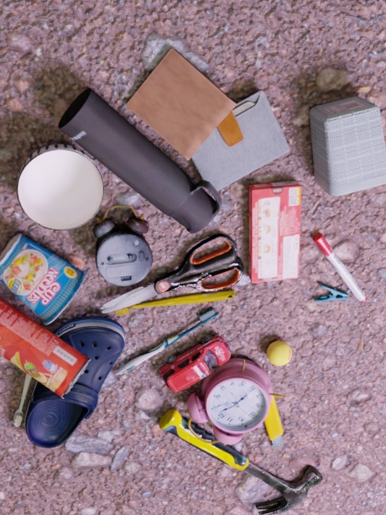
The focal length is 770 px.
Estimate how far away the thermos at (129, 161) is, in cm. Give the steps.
Edges: (70, 104), (212, 219)
True span across the view ~ 24.8 cm
Apparent span = sqrt((212 - 70)**2 + (219 - 104)**2) = 183 px
Distance from the camera = focal length * true span / apparent span = 770 * 24.8 / 183 = 104.3 cm
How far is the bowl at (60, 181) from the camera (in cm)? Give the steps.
Edges: (17, 186), (103, 186)
True span across the view ~ 11.8 cm
Apparent span = 103 - 17 = 86 px
Distance from the camera = focal length * true span / apparent span = 770 * 11.8 / 86 = 105.7 cm
